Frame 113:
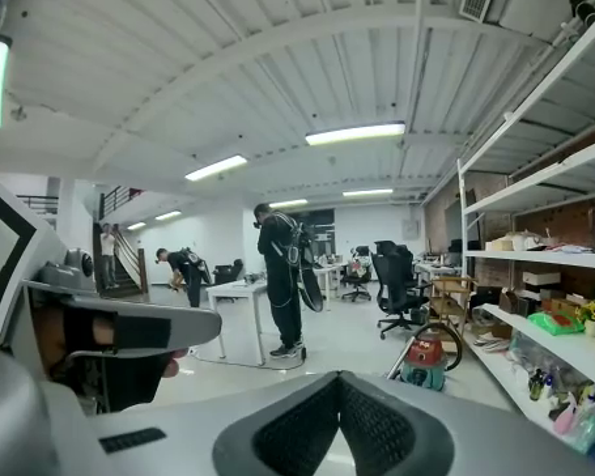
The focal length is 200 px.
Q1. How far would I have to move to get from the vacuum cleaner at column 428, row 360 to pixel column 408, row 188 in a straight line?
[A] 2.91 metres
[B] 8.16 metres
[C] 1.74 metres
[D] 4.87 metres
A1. [D]

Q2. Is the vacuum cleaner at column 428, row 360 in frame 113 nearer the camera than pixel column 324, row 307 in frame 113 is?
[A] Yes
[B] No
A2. [A]

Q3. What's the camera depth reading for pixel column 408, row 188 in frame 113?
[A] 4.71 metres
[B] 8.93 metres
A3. [A]

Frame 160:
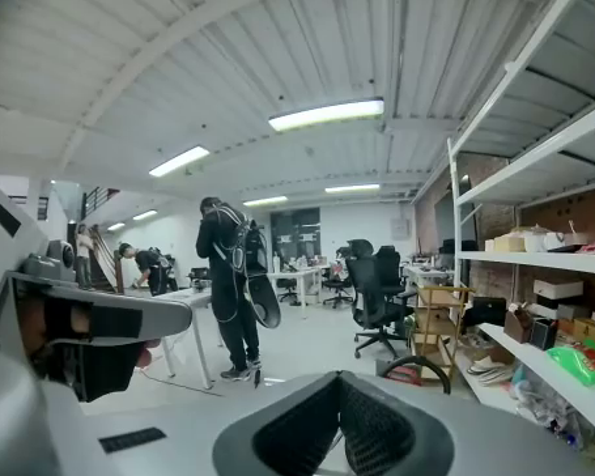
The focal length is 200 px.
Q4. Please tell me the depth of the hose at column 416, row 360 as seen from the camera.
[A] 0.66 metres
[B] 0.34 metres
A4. [A]

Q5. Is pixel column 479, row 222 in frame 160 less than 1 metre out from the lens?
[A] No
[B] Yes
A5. [A]

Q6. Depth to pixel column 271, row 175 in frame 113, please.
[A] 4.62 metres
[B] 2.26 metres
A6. [A]

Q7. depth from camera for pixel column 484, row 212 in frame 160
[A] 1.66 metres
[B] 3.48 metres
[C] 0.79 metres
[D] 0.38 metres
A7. [A]

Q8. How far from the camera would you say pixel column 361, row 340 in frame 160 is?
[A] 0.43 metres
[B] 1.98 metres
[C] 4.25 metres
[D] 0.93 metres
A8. [B]

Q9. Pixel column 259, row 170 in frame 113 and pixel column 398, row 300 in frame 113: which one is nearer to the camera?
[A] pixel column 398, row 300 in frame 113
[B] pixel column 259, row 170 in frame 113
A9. [A]

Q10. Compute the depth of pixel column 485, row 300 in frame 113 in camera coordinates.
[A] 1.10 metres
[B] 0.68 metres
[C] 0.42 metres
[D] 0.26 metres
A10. [A]

